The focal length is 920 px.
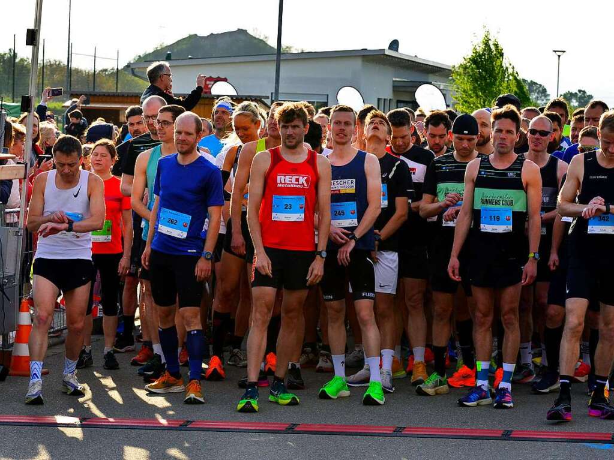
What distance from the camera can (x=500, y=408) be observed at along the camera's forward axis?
679cm

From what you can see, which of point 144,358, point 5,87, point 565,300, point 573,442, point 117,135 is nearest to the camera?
point 573,442

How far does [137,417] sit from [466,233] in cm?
280

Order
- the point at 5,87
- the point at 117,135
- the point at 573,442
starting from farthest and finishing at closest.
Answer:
the point at 5,87 > the point at 117,135 > the point at 573,442

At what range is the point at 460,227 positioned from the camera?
707 centimetres

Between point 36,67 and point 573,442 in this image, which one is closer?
point 573,442

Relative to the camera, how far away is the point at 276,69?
2434cm

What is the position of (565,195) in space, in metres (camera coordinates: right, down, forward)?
(1.90, -0.26, 6.82)

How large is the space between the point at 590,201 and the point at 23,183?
14.4 ft

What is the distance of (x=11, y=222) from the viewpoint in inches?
341

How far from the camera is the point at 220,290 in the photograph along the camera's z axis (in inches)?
323

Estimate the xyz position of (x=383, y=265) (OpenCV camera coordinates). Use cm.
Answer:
(62, 29, 756)

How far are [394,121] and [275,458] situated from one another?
360 cm

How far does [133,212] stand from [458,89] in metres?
37.1

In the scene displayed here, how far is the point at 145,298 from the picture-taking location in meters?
7.93

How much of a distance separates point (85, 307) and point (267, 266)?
59.2 inches

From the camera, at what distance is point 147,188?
25.8 feet

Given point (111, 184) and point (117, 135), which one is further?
point (117, 135)

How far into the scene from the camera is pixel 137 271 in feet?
28.0

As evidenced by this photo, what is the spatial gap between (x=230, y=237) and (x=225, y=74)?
39.9 meters

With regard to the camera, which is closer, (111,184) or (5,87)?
(111,184)

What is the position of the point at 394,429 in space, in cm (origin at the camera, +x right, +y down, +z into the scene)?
(59, 133, 618)

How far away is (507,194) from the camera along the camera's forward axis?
6903 millimetres
